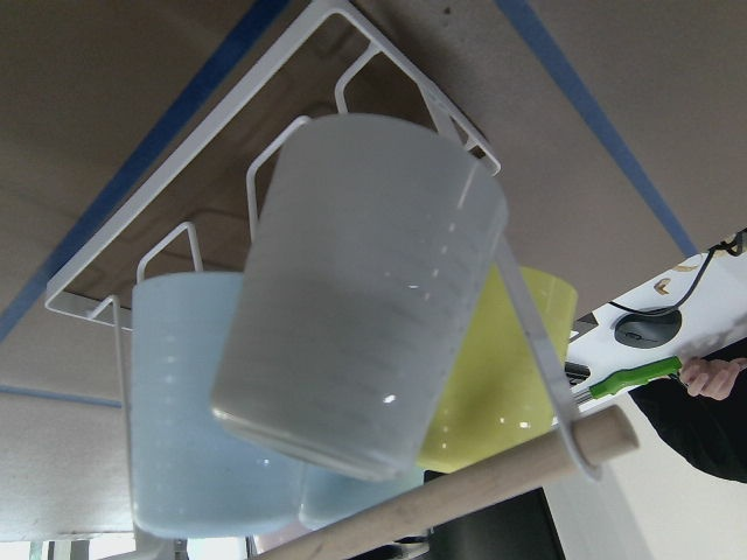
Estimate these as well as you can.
the pale blue cup at pixel (203, 483) range from camera: 170mm.
true distance the pale blue cup at pixel (203, 483) to the white cup at pixel (382, 224): 100mm.
the white cup at pixel (382, 224) measured width: 67mm.
length (the white cup at pixel (382, 224)): 95mm.
sensor-to-white cup at pixel (382, 224) distance: 144mm.
